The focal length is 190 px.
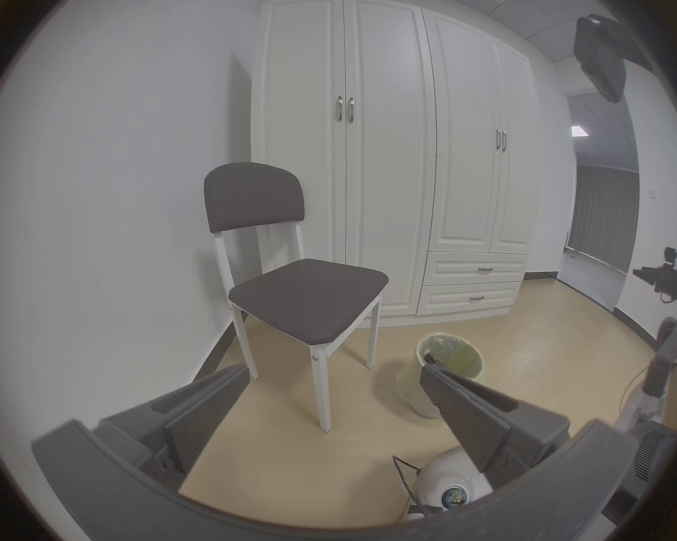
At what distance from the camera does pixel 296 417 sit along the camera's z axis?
1.786 feet

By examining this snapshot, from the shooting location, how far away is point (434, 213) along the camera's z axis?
31.75 inches

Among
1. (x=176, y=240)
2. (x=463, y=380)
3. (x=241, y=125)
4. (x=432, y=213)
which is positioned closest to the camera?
(x=463, y=380)

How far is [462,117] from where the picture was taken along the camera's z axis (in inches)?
25.08

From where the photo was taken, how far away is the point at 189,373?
542mm

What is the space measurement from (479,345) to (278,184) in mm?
1222

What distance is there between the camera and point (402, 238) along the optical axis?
33.28 inches

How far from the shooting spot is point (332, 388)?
0.670 m

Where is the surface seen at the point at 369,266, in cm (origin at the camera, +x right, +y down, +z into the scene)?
(14.4, -2.0, 88.8)

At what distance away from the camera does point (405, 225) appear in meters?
0.823

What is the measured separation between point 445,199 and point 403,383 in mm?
784

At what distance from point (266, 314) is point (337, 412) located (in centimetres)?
46.0

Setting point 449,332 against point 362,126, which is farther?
point 449,332

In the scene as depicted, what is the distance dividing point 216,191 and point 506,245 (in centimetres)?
137.7

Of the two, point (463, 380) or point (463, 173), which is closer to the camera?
point (463, 380)

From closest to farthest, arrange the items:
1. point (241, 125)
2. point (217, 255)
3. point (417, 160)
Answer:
point (217, 255) < point (417, 160) < point (241, 125)

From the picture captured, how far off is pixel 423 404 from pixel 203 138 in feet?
4.355

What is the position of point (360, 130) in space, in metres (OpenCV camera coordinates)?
(0.091, -0.572, 0.669)

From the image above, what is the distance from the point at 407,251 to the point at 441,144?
518 millimetres

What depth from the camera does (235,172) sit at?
1.586 ft

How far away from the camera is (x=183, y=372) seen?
51.0 cm

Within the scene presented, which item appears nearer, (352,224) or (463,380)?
(463,380)

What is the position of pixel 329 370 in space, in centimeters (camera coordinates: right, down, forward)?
(-3.8, 43.1, 75.6)
